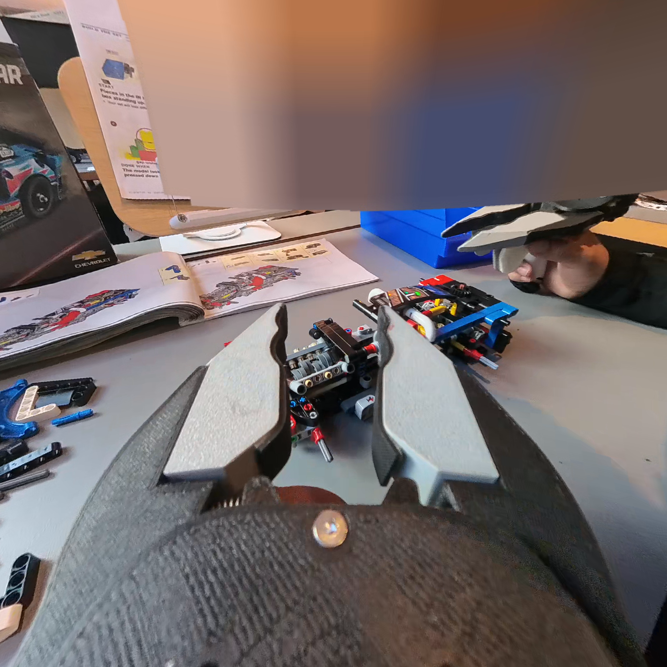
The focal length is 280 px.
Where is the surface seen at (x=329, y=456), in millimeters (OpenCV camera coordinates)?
(-2, 75, 172)

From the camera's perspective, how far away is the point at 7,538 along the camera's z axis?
0.503 ft

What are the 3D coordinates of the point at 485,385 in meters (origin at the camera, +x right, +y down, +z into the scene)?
(0.132, 0.045, 0.244)

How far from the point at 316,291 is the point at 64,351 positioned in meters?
0.27

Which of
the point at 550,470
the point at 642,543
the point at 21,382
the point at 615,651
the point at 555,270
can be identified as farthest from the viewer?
the point at 555,270

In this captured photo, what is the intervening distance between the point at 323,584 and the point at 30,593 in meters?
0.19

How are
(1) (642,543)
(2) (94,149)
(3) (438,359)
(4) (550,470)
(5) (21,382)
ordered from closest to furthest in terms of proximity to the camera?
(4) (550,470) → (3) (438,359) → (1) (642,543) → (5) (21,382) → (2) (94,149)

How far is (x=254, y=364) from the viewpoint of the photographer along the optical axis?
9.3cm

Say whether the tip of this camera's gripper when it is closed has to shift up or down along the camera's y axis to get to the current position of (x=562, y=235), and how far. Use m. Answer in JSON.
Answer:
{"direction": "up", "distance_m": 0.087}

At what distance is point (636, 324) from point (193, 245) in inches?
26.31

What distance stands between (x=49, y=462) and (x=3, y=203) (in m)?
0.39

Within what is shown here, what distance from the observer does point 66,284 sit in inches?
14.66

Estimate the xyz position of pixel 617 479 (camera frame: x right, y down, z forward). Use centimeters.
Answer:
(18.0, 9.3, 17.8)

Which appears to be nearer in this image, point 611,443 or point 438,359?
point 438,359

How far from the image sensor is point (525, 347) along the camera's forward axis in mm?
287

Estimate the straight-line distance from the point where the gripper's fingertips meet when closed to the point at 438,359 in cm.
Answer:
7.1

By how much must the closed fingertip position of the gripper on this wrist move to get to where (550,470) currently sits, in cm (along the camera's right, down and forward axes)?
(4.9, 4.6, -8.9)

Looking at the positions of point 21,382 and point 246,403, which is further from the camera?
point 21,382

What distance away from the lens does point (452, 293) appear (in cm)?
26.7

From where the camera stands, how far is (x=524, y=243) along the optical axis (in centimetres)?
29.1

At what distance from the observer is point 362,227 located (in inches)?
24.93

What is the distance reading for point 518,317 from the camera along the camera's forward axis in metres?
0.33

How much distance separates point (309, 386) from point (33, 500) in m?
0.18

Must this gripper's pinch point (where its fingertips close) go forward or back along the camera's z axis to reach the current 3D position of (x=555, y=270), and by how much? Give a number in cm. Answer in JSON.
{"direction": "forward", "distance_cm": 19.2}

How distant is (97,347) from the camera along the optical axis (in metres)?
0.29

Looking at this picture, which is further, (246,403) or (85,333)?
(85,333)

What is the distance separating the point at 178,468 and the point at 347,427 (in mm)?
160
